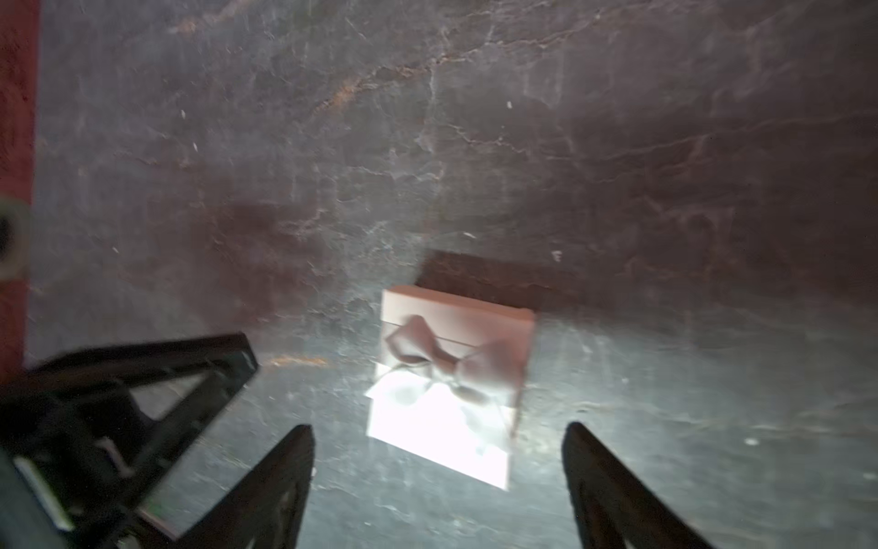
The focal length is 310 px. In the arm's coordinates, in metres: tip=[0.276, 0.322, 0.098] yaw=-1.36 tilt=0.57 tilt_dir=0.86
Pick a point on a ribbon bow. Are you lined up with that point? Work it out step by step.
Ribbon bow: pixel (483, 376)
Where the gripper would land: (473, 387)
Gap right in the image ≈ 0.004 m
Gap up in the image ≈ 0.005 m
Image right, in the arm's axes = (cos(yaw), sin(yaw)) = (cos(-1.36), sin(-1.36)) = (0.209, -0.978)
Image up, in the arm's axes = (-sin(yaw), cos(yaw)) = (0.978, 0.209)
Move = gap right * image right + gap up * image up = 0.004 * (0.209, -0.978) + 0.005 * (0.978, 0.209) = (0.006, -0.003) m
Target = tip + move = (0.276, 0.322) + (0.006, -0.003) = (0.282, 0.319) m
Distance to move = sqrt(0.006^2 + (-0.003)^2) = 0.007 m
Lined up (within 0.02 m)? 0.007 < 0.02, so yes
